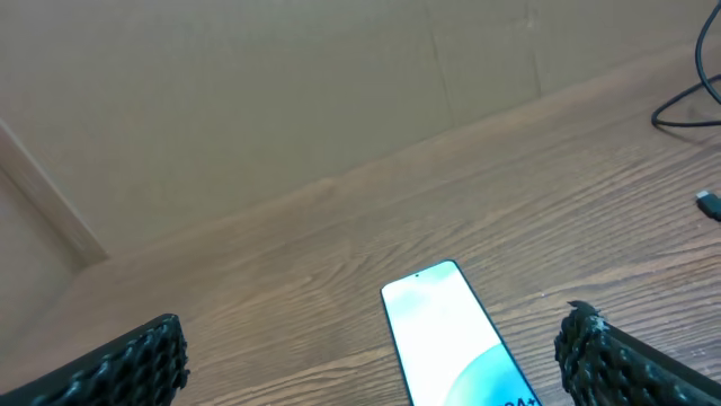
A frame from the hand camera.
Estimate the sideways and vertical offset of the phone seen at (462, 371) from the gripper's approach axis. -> To center the phone seen at (462, 371) on the tool axis, the gripper moves 6.9cm right and 13.8cm down.
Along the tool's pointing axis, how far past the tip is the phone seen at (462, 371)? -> In the pointing direction, the distance still to close between the jaws and the phone is 10.1cm.
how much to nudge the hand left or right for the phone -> Laterally, the phone lies away from the gripper tips by 6.9cm right.
